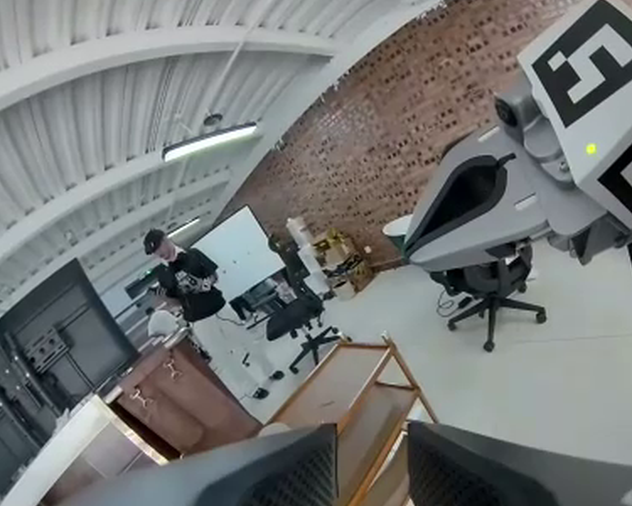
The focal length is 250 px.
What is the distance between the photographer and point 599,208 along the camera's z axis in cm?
7.6

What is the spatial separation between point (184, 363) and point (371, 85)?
3.15 metres

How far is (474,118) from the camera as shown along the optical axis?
7.036ft

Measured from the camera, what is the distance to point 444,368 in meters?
1.34

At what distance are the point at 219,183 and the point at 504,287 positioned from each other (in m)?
5.21

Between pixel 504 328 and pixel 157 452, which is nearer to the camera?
pixel 157 452

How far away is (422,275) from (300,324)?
1.52 metres

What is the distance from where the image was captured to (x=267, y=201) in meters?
4.83

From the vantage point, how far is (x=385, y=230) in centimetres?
276.5

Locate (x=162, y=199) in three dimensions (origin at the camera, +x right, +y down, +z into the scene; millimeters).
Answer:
(-2646, -969, 4324)

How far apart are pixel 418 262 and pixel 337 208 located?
3695 mm

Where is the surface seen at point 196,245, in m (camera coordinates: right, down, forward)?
(-1.580, -0.132, 3.386)

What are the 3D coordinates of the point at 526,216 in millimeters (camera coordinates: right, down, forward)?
(109, -24, 107)

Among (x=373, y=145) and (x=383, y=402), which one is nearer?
(x=383, y=402)

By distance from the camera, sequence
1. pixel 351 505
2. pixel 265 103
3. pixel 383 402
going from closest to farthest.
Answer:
pixel 351 505 → pixel 383 402 → pixel 265 103

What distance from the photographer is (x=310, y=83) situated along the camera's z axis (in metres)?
3.18

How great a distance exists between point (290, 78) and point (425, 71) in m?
1.76

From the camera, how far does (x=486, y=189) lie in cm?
15.8

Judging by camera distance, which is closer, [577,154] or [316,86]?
[577,154]

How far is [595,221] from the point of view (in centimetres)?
7.8

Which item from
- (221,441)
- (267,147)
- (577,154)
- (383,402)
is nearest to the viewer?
(577,154)

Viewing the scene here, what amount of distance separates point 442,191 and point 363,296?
3216mm

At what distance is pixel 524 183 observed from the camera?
113 mm
